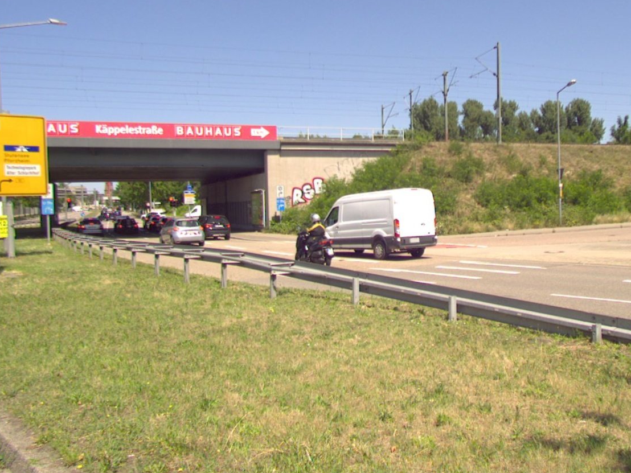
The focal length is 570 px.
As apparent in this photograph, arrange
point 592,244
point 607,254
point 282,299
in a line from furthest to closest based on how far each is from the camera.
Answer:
point 592,244 → point 607,254 → point 282,299

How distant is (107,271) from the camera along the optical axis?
1660cm

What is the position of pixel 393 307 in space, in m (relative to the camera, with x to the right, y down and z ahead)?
(1.20, 1.05, 8.56)

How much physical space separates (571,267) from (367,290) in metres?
10.3

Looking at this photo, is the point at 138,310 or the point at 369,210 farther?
the point at 369,210

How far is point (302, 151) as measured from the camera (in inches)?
1704

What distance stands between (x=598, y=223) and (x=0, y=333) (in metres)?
34.8

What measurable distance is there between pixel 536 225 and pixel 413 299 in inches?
1122

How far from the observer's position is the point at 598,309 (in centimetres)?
844

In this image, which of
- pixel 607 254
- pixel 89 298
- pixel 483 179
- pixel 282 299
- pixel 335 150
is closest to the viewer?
pixel 282 299

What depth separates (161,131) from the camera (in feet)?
135

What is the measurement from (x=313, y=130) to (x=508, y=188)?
50.1ft

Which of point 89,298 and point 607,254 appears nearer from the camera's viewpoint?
point 89,298

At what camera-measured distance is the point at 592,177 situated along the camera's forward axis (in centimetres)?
4135

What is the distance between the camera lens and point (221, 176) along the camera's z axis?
53.0 m

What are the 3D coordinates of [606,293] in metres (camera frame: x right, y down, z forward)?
(5.73, 1.10, 10.57)

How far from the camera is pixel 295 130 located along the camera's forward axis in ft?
142

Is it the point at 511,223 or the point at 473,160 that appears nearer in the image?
the point at 511,223

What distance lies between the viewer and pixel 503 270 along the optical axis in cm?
1601

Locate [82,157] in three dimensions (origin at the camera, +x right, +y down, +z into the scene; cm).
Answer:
(-1605, -542, 4227)

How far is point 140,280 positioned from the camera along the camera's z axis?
14.3 metres

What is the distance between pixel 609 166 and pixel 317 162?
82.1 feet

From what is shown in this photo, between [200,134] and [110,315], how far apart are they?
3395cm
